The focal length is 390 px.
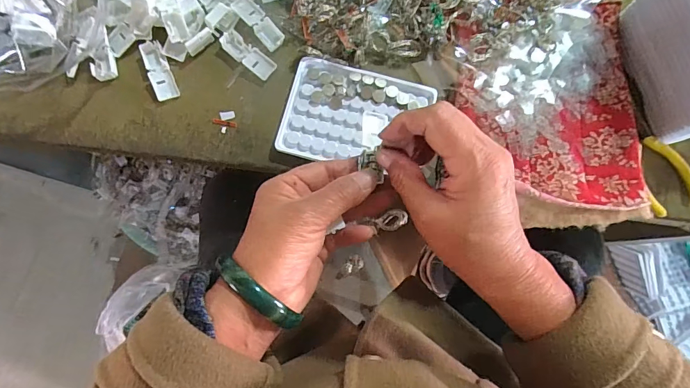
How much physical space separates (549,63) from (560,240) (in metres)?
0.174

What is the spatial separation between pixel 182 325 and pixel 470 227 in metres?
0.179

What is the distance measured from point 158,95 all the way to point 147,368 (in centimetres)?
23.5

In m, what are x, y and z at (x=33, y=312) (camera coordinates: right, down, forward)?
(-0.792, 0.302, 0.991)

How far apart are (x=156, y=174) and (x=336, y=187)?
2.004 ft

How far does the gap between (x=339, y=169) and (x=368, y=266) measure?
2.504 feet

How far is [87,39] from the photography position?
0.344 metres

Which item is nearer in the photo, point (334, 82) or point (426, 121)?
point (426, 121)

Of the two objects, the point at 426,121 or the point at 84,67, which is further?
the point at 84,67

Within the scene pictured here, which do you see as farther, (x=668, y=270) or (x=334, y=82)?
(x=668, y=270)

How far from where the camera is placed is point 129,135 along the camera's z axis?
349mm

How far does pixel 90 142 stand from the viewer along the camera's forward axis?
343mm

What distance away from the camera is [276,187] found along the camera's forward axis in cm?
27.7

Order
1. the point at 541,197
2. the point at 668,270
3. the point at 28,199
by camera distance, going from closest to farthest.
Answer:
1. the point at 541,197
2. the point at 668,270
3. the point at 28,199

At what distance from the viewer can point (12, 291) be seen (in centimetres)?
95.0

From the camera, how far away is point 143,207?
76.0 centimetres

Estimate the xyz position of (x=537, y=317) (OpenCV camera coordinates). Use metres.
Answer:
(0.117, 0.075, 0.237)

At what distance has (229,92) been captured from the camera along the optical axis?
36.0 cm

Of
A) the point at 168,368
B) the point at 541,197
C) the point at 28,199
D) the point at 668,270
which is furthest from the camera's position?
the point at 28,199

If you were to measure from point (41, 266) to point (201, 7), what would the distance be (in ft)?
3.180

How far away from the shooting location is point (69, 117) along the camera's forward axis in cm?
34.5

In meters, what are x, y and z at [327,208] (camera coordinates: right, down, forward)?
(-0.011, 0.009, 0.258)

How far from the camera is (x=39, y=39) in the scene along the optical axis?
316mm
